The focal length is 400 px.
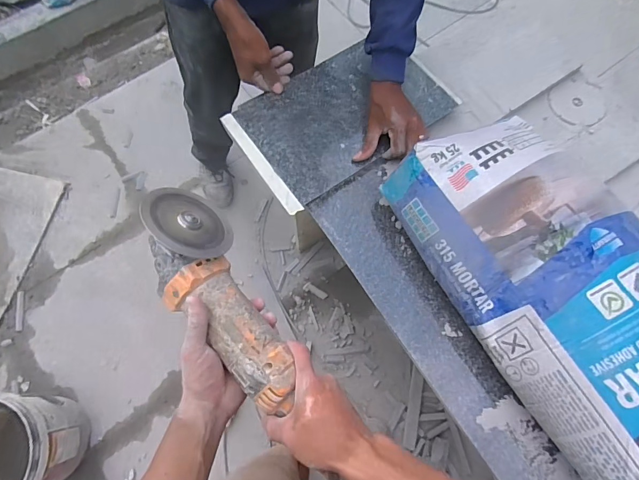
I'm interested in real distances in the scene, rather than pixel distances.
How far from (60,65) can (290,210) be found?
171.6 centimetres

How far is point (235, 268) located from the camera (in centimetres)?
136.4

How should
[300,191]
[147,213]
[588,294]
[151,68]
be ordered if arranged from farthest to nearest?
1. [151,68]
2. [300,191]
3. [588,294]
4. [147,213]

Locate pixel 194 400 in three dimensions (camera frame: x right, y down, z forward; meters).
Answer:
(-0.127, 0.162, 0.399)

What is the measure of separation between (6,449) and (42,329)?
0.347 m

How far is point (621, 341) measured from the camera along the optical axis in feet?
1.479

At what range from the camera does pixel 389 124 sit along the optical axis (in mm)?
610

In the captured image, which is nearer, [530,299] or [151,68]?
[530,299]

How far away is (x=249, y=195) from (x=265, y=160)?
30.97 inches

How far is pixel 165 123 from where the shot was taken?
1.491 m

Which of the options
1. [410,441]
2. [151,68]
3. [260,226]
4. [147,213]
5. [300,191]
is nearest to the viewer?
[147,213]

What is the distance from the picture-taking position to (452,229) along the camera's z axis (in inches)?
20.55

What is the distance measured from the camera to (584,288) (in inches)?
18.74

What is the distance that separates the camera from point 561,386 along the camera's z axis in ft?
1.536

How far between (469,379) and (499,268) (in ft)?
0.560

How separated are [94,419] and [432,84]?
132.4cm

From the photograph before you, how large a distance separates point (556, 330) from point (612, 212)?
0.164m

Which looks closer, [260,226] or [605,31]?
[260,226]

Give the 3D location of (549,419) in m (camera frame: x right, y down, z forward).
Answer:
(0.276, 0.215, 0.482)

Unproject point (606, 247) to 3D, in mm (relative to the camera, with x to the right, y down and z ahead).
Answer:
(348, 9, 485)

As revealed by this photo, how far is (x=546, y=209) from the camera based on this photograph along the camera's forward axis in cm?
50.0

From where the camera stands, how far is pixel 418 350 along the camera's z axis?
578mm

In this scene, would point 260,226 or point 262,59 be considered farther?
point 260,226
